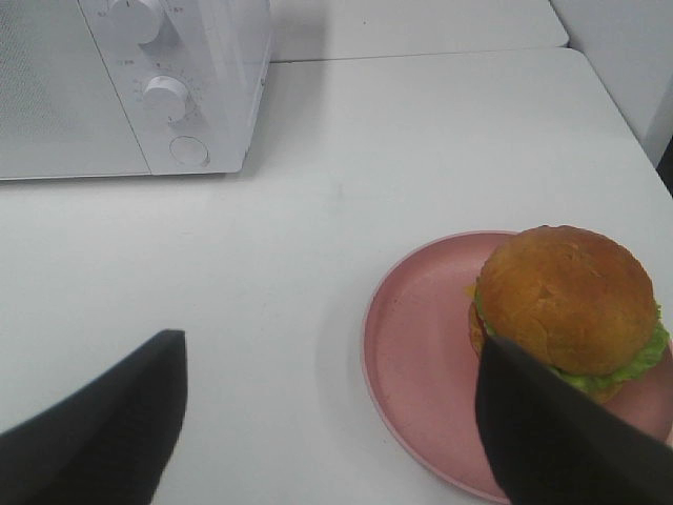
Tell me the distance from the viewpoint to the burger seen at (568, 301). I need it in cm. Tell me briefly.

Close to 29.6 cm.

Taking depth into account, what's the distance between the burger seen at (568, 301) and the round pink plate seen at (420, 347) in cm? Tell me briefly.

11.8 cm

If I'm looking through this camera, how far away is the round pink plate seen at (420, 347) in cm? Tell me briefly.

Around 38.1 cm.

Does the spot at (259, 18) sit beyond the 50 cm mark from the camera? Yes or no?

Yes.

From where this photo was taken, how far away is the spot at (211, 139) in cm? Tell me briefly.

Around 49.9 cm.

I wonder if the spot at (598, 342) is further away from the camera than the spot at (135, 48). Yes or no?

No.

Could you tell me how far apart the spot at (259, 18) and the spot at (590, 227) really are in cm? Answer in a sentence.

They're about 44.3 cm apart.

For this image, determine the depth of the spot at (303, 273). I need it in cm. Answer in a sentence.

I'd say 45.4 cm.

